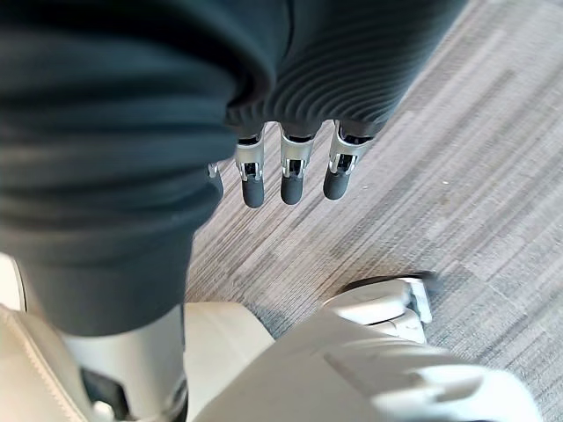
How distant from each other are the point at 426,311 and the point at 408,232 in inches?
5.99

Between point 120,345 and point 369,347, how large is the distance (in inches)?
7.73

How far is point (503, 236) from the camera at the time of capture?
48.4 cm

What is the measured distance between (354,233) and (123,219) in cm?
56.5

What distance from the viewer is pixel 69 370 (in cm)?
23.7

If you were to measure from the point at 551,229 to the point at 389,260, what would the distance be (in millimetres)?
273

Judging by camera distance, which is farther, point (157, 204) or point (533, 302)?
point (533, 302)

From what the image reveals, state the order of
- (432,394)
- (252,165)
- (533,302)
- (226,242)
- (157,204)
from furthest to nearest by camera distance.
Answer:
(226,242) > (533,302) > (432,394) > (252,165) > (157,204)

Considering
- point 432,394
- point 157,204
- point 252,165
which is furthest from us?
point 432,394

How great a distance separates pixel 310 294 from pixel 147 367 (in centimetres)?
55.1

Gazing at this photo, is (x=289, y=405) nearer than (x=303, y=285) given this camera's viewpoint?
Yes

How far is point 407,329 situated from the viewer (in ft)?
1.523

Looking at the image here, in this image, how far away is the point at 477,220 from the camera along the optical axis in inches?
19.79

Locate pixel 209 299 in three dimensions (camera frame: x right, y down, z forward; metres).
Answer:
(-0.168, 0.200, 0.684)

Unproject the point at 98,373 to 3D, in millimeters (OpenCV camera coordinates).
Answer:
(-42, 36, 63)

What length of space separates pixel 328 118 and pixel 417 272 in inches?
20.53

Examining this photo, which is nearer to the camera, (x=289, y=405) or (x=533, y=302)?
(x=289, y=405)

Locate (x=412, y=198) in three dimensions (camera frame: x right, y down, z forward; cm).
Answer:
(28.2, -4.8, 55.0)

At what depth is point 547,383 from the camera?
0.424m

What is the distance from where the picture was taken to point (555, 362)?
0.426 meters

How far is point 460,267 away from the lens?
49.8cm

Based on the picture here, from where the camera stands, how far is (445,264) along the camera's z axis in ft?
1.663

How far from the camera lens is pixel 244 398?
177 mm
